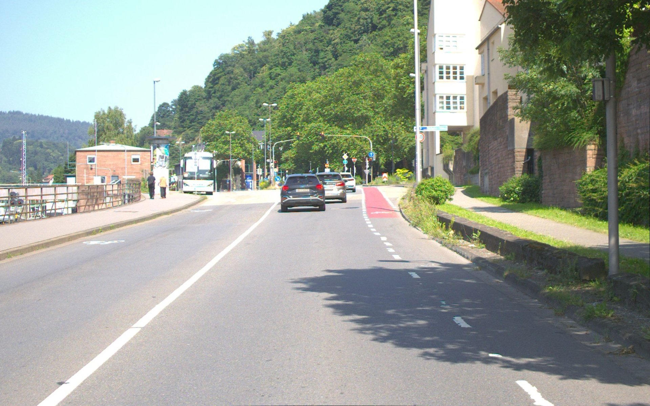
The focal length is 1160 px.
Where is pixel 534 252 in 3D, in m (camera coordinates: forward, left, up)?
(18.38, -3.35, -0.84)

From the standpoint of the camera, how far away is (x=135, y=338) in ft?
35.9

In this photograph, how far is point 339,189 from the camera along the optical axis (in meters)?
56.1

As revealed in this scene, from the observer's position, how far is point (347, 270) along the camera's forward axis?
1821 centimetres

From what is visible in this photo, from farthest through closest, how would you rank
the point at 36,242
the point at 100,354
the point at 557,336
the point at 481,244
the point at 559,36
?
the point at 36,242 → the point at 481,244 → the point at 559,36 → the point at 557,336 → the point at 100,354

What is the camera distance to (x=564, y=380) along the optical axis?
851 centimetres

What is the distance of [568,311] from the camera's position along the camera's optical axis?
12910mm

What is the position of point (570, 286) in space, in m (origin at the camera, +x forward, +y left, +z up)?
(13.86, -2.97, -1.04)

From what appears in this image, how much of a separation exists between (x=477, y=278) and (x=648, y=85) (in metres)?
14.7

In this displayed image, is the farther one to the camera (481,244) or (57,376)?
(481,244)

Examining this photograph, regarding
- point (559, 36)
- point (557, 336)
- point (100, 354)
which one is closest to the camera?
point (100, 354)

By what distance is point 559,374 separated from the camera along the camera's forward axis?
889cm

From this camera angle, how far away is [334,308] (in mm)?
13073

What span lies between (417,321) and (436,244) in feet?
40.7

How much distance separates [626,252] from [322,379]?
9607 mm

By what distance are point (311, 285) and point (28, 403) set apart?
8023 mm

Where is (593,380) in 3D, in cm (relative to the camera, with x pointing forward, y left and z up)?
(862, -202, -134)

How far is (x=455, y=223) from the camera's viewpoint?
27443mm

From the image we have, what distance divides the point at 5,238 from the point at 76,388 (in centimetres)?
1921

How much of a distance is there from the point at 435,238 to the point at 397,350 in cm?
1644

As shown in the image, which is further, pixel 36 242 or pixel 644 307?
pixel 36 242

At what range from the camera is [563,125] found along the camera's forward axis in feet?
108
